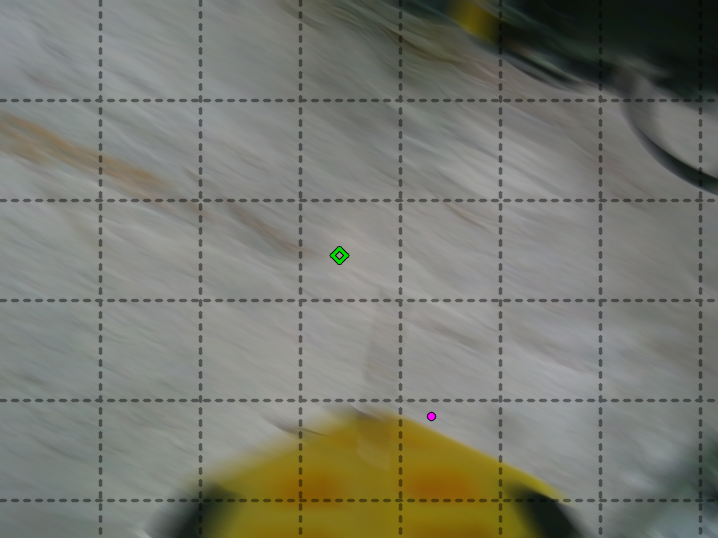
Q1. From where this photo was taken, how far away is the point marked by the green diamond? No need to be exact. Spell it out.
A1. One hundred seventy millimetres.

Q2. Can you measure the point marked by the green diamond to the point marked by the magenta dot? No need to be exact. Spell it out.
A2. Seventy-eight millimetres.

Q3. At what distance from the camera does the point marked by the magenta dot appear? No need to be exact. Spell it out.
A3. One hundred eighty-seven millimetres.

